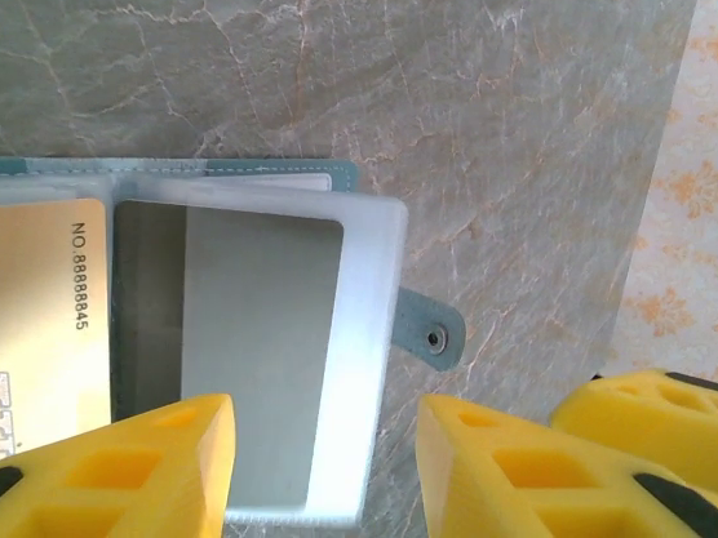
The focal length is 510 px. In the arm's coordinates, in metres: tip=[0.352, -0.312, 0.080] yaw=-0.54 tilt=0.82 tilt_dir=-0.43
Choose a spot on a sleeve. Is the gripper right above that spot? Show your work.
Sleeve: at (363, 307)
Where the gripper would land: (189, 329)
Offset right in the image ≈ 0.032 m
Offset up in the image ≈ 0.003 m
Image right, in the arm's axes = (cos(yaw), sin(yaw)) = (cos(-0.54), sin(-0.54)) = (0.858, -0.514)
Image up, in the arm's axes = (-sin(yaw), cos(yaw)) = (0.514, 0.858)
Move = offset right × image right + offset up × image up = 0.032 × (0.858, -0.514) + 0.003 × (0.514, 0.858) = (0.029, -0.014) m
Target = tip + move = (0.352, -0.312) + (0.029, -0.014) = (0.381, -0.326) m
Length of the move = √(0.029² + (-0.014)²) = 0.032 m
Lined up (within 0.02 m)? 0.032 ≥ 0.02, so no
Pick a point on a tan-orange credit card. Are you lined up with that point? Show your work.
Tan-orange credit card: at (1, 320)
Where the gripper would land: (189, 329)
Offset right in the image ≈ -0.036 m
Offset up in the image ≈ 0.015 m
Image right, in the arm's axes = (cos(yaw), sin(yaw)) = (cos(-0.54), sin(-0.54)) = (0.858, -0.514)
Image up, in the arm's axes = (-sin(yaw), cos(yaw)) = (0.514, 0.858)
Move = offset right × image right + offset up × image up = -0.036 × (0.858, -0.514) + 0.015 × (0.514, 0.858) = (-0.023, 0.031) m
Target = tip + move = (0.352, -0.312) + (-0.023, 0.031) = (0.329, -0.281) m
Length of the move = √((-0.023)² + 0.031²) = 0.039 m
Lined up (within 0.02 m)? 0.039 ≥ 0.02, so no
